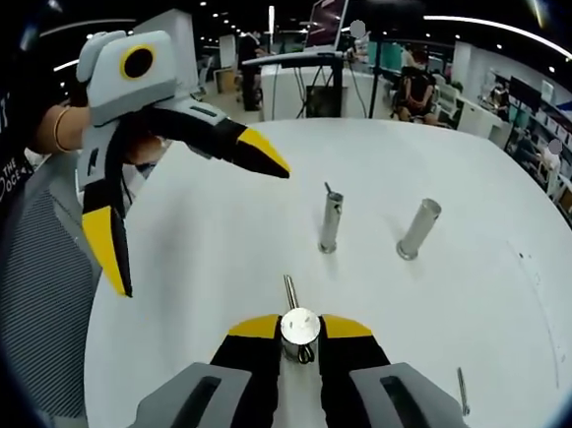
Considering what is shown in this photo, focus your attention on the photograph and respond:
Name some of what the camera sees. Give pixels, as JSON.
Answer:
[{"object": "loose cotter pin", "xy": [462, 388]}]

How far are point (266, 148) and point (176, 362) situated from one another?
186 millimetres

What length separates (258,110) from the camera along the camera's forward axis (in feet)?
10.313

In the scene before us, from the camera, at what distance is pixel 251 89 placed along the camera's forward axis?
9.958ft

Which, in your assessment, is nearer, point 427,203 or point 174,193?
point 427,203

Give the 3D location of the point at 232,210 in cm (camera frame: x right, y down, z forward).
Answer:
(-6.4, -0.5, 24.6)

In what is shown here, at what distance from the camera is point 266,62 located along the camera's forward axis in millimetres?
421

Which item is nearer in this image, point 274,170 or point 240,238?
point 274,170

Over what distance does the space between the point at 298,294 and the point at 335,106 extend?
744 mm

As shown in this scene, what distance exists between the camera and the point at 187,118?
141 millimetres

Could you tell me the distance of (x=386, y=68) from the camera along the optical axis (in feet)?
4.003

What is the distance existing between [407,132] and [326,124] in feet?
0.700

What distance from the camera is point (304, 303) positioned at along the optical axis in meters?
0.159

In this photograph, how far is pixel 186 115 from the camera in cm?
14.0

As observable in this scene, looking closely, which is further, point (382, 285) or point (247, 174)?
point (247, 174)

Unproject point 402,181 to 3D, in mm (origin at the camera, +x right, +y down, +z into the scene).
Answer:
(175, -51, 278)

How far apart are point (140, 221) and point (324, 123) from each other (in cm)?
42.7

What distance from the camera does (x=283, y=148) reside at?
14.16 inches
